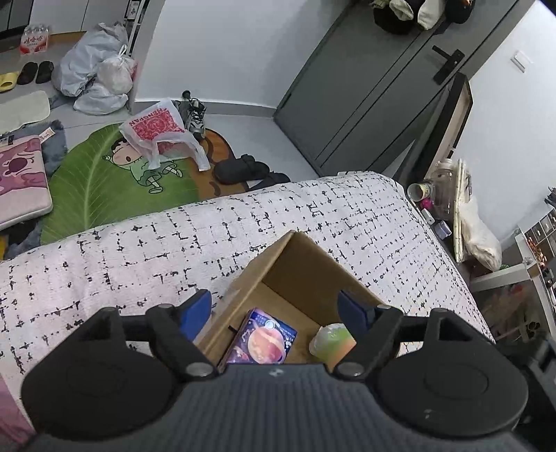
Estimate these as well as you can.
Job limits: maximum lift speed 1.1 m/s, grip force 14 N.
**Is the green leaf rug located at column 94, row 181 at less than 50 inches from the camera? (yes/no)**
yes

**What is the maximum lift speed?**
The maximum lift speed is 1.1 m/s.

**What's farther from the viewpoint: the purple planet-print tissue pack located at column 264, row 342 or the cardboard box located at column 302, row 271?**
cardboard box

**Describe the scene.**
A dark gripper is in front of an open brown cardboard box on a white bed cover with small black marks. The box has a purple packet and a round greenish item inside. Beyond the bed are a grey floor, a green mat with a cartoon figure, plastic bags and some footwear.

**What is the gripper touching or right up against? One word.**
Box

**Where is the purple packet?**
In the cardboard box

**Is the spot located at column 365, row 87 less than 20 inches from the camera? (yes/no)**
no

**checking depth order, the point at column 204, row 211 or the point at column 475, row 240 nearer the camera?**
point at column 204, row 211

